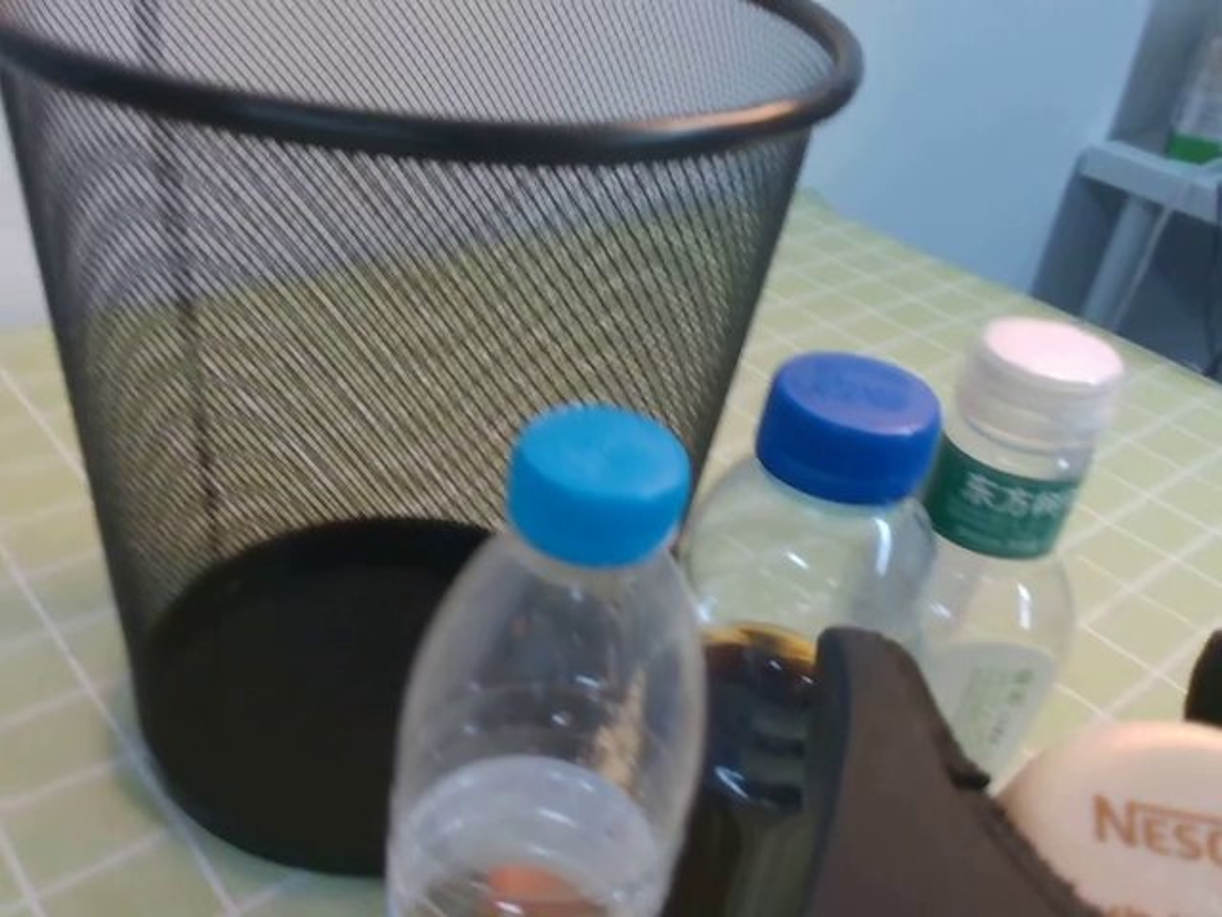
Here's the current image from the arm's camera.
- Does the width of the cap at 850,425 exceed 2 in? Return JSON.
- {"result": false}
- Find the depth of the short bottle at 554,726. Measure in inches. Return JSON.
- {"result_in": 8.7}
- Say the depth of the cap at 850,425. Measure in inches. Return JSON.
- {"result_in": 9.9}
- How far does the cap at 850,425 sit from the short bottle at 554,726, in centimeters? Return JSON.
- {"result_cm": 9.2}
